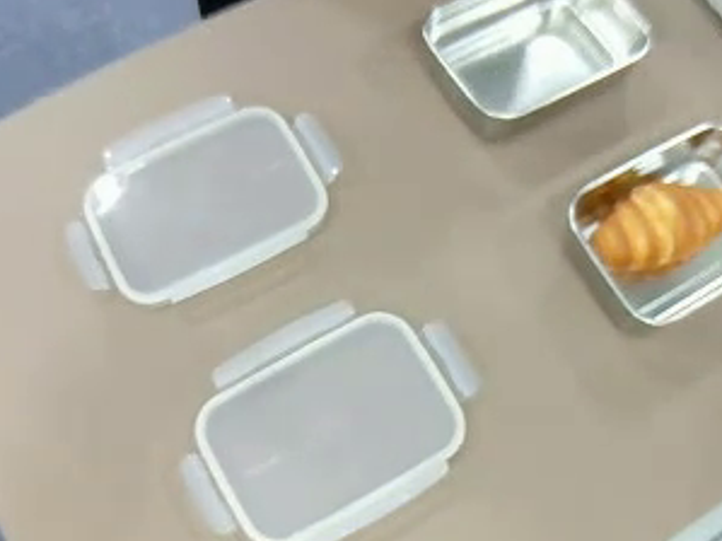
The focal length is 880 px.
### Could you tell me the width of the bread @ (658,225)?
2.9 inches.

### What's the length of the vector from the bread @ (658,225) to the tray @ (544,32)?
9.3 inches.

